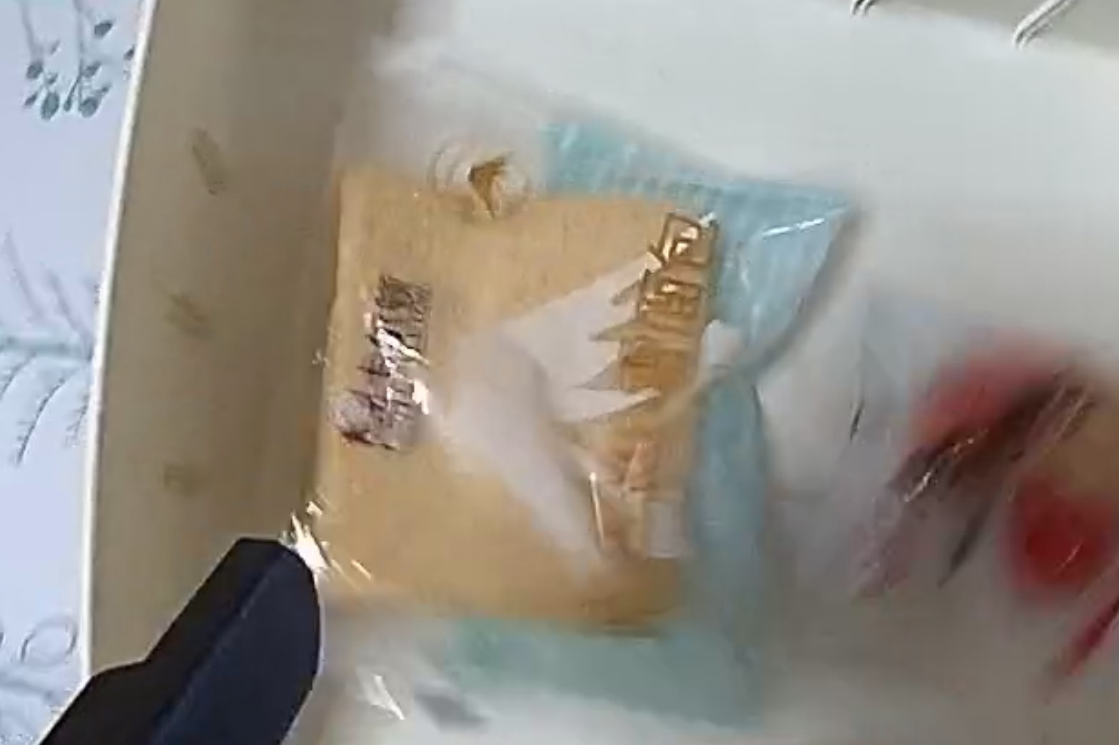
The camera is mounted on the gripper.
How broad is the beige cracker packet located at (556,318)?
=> 86 mm
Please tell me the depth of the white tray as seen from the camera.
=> 355 mm
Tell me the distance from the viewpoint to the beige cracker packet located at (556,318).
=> 257 mm
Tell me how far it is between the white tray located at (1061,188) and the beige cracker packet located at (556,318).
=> 180 mm
